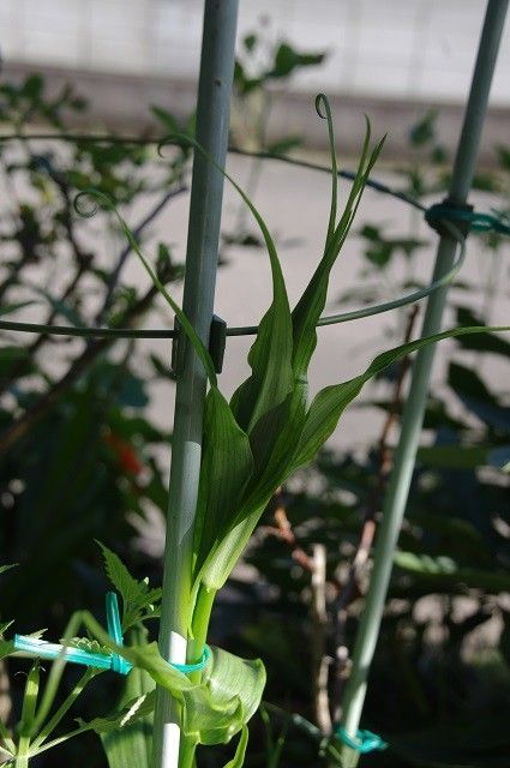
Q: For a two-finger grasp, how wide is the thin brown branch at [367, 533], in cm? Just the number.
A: 0.5
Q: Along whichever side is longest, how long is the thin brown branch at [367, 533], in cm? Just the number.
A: 20.2
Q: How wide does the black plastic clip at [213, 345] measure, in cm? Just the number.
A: 1.9
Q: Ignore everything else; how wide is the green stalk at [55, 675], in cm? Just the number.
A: 0.3
